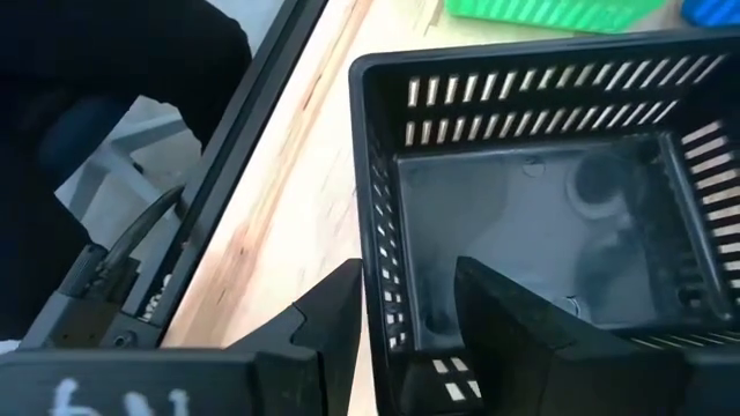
Question: In order to align with the basket at column 546, row 162, should the arm translate left or right? Tell me briefly.
Answer: Right.

Question: Compute the up-down displacement of the basket at column 546, row 162 from the gripper's pointing axis in the end effector's frame. Tell me briefly.
Answer: 0.013 meters up relative to the gripper axis.

Question: Would a 0.1 meters advance of the TCP along its approach vector fall short of the basket at column 546, row 162? Return a boolean.
Answer: False

